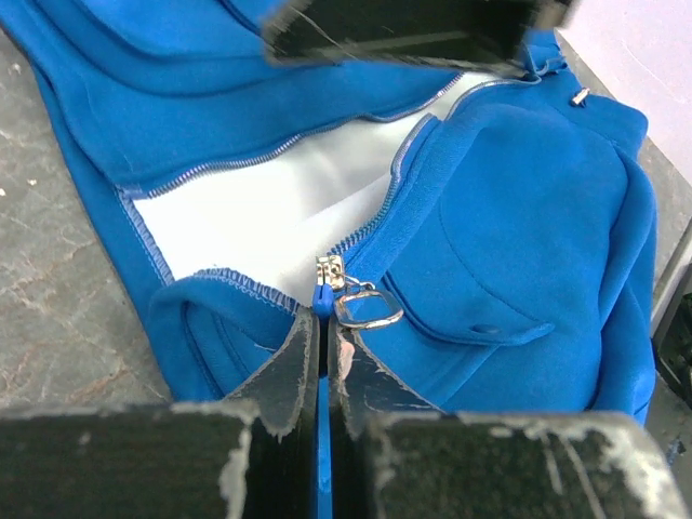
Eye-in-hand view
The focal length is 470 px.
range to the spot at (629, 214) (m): 0.397
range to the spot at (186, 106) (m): 0.269
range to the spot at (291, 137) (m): 0.296
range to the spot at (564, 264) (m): 0.338
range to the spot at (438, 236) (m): 0.319
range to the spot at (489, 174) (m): 0.374
